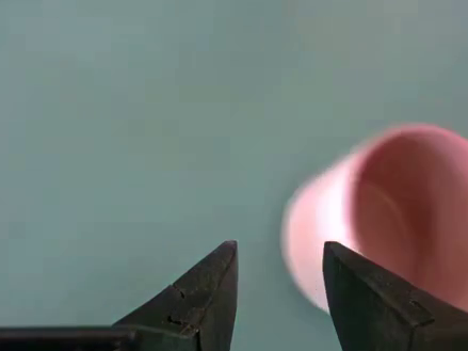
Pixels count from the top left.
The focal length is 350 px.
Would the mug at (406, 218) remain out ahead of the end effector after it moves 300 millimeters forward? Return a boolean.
false
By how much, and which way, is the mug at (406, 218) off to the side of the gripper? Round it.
Roughly 4 inches to the right.
